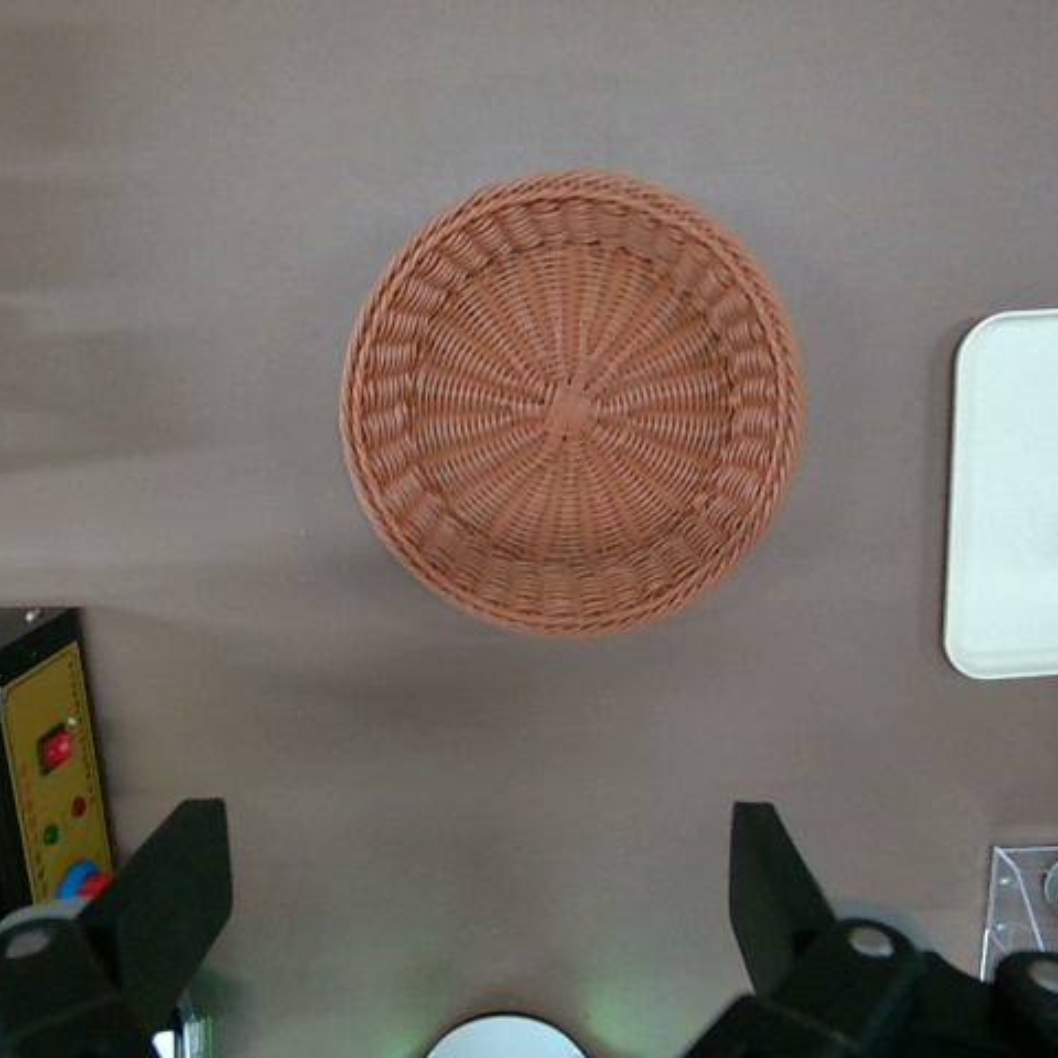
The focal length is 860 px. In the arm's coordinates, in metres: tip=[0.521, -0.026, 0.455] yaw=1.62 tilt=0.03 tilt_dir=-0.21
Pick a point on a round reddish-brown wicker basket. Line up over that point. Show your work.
Round reddish-brown wicker basket: at (571, 408)
Where the gripper would land: (534, 491)
Offset right in the image ≈ 0.026 m
Offset up in the image ≈ 0.057 m
Image right, in the arm's axes = (cos(yaw), sin(yaw)) = (cos(1.62), sin(1.62)) = (-0.049, 0.999)
Image up, in the arm's axes = (-sin(yaw), cos(yaw)) = (-0.999, -0.049)
Move = offset right × image right + offset up × image up = 0.026 × (-0.049, 0.999) + 0.057 × (-0.999, -0.049) = (-0.058, 0.023) m
Target = tip + move = (0.521, -0.026) + (-0.058, 0.023) = (0.463, -0.003) m
Length of the move = √((-0.058)² + 0.023²) = 0.062 m
Lined up before moving (within 0.02 m)? 0.062 ≥ 0.02, so no
